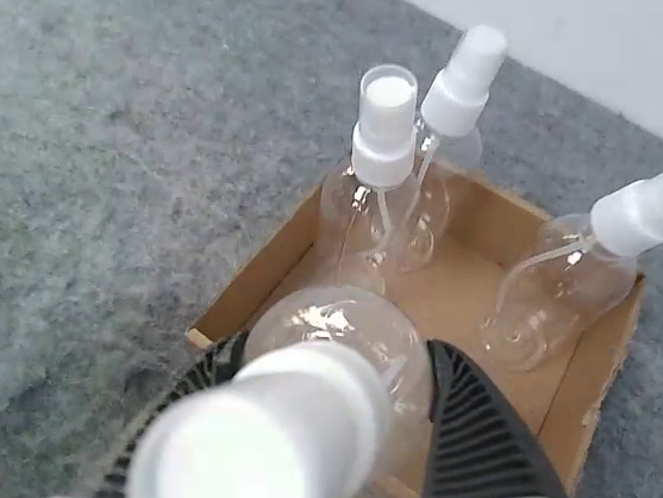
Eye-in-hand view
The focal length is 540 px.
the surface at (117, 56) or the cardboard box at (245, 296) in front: The cardboard box at (245, 296).
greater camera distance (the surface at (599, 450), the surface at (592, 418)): The surface at (599, 450).
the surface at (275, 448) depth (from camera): 64 mm.
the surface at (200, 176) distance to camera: 327 mm.
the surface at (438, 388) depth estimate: 111 mm.
